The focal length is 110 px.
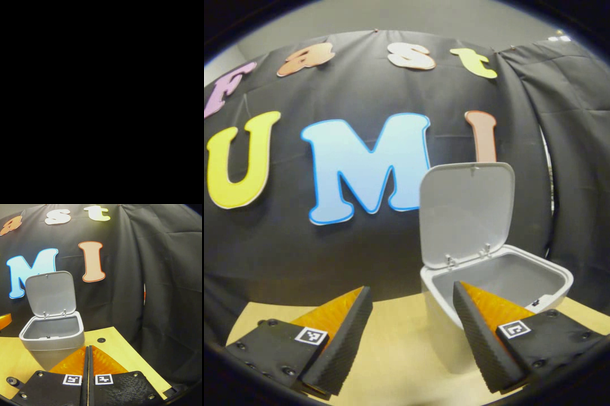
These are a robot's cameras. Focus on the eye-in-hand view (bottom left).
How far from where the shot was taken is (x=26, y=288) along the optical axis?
318 mm

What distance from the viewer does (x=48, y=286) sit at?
1.147ft

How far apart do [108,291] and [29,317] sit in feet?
1.926

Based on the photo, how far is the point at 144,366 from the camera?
37.2cm

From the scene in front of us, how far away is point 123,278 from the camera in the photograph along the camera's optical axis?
27.77 inches

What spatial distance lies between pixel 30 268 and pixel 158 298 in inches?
32.00

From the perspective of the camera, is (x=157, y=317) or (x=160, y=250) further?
(x=157, y=317)

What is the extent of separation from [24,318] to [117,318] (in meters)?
0.690

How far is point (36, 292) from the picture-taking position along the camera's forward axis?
0.340 meters

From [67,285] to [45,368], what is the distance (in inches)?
15.60

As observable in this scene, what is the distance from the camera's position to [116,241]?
0.620 meters

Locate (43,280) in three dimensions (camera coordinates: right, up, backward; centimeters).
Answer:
(-21.2, 10.4, -33.2)

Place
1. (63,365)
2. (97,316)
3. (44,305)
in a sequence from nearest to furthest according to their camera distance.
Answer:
(63,365), (44,305), (97,316)

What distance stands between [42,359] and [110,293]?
2.047 feet

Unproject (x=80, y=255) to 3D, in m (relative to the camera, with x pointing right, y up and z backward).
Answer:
(-0.122, 0.349, -0.567)

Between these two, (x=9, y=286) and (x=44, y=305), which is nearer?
(x=44, y=305)

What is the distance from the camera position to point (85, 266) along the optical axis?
60.1cm

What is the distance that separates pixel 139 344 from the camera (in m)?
0.804

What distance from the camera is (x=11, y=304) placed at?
49.2cm

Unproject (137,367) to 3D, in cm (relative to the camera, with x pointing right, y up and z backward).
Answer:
(18.2, -32.6, -38.0)

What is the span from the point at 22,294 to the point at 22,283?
0.265 feet

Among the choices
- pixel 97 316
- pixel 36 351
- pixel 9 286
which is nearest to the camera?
pixel 36 351

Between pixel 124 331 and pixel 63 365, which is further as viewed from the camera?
pixel 124 331
